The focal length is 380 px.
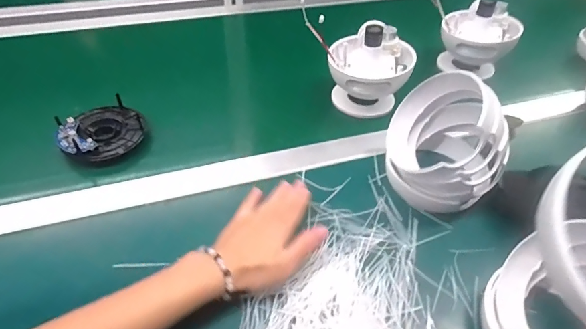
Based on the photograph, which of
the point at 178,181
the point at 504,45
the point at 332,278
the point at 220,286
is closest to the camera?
the point at 220,286

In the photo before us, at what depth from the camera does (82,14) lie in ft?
2.451

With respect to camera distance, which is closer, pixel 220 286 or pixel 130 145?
pixel 220 286

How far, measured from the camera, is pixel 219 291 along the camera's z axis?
0.320m

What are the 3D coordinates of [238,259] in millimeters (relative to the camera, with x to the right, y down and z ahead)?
(-47, 82, 334)

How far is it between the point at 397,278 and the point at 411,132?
18.3cm

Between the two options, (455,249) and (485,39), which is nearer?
(455,249)

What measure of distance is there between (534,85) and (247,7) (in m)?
0.932

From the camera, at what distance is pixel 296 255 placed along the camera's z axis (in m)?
0.349

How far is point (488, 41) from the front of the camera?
60.1 centimetres

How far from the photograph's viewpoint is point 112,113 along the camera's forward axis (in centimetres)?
51.0

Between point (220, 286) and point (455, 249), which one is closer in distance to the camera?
point (220, 286)

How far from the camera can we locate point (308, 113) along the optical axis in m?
1.014

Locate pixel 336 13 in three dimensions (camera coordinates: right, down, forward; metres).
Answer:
(0.101, -0.346, 0.882)

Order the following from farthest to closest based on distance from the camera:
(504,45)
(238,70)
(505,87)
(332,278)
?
(505,87) > (238,70) > (504,45) > (332,278)

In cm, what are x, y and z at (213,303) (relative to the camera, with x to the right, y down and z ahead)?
(-6.9, 12.2, 33.6)

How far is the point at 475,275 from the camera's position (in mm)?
380

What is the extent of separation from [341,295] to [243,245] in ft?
0.335

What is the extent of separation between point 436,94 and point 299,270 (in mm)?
254

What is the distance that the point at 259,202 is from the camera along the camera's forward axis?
41.7cm

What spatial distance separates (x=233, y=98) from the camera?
37.92 inches

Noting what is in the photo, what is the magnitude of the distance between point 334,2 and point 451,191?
0.610 m

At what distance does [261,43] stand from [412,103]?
1.697 ft
